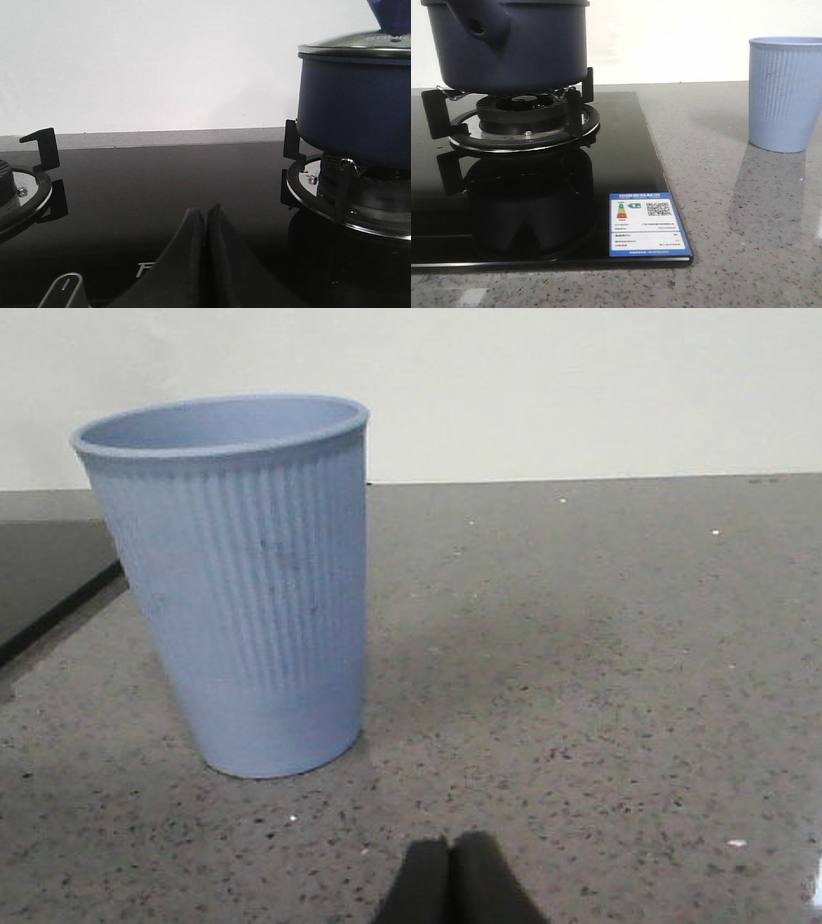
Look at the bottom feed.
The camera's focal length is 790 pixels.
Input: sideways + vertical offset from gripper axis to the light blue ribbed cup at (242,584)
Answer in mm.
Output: left 57 mm; up 20 mm
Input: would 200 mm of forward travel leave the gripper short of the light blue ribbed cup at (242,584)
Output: nope
